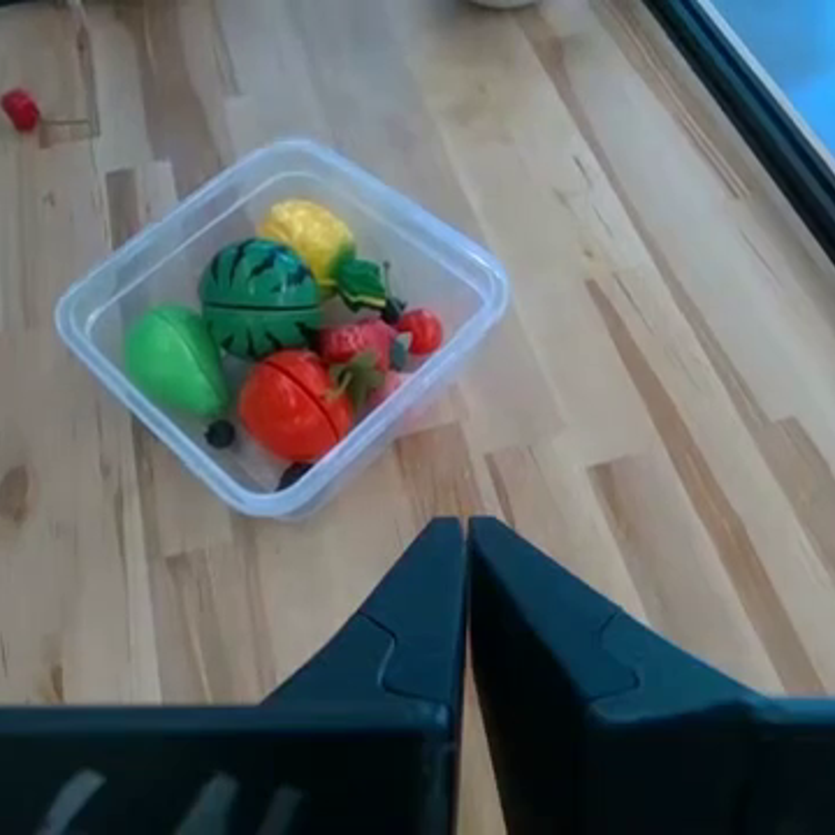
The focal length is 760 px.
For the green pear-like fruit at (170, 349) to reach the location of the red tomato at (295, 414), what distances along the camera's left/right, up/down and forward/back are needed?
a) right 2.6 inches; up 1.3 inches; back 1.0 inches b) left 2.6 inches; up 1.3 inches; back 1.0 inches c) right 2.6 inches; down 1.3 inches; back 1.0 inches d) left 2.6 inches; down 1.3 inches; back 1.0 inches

c

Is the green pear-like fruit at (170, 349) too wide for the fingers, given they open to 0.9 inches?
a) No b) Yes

b

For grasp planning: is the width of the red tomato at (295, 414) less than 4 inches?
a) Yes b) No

a

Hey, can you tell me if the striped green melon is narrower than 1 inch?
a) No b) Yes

a

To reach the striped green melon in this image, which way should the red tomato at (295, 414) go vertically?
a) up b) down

a

